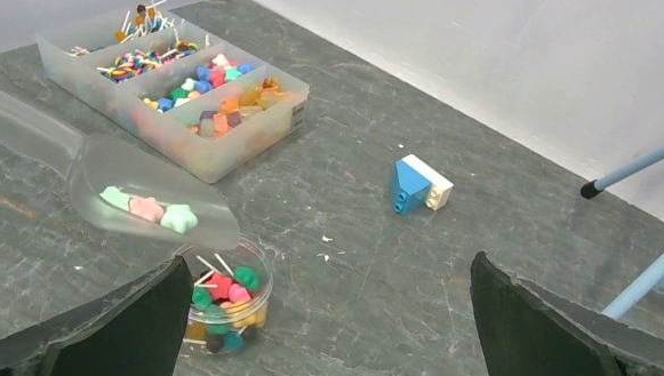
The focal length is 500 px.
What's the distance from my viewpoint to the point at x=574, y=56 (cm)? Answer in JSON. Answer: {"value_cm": 64.1}
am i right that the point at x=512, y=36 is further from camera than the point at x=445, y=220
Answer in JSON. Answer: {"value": true}
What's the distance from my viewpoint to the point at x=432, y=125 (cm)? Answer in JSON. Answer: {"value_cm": 69.5}
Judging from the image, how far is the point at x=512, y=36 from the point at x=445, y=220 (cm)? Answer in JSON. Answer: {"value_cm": 29.7}
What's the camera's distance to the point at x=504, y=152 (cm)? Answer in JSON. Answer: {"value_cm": 67.8}
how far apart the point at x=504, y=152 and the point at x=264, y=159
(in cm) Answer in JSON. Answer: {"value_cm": 33.1}
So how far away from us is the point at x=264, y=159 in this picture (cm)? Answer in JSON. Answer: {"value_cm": 57.7}
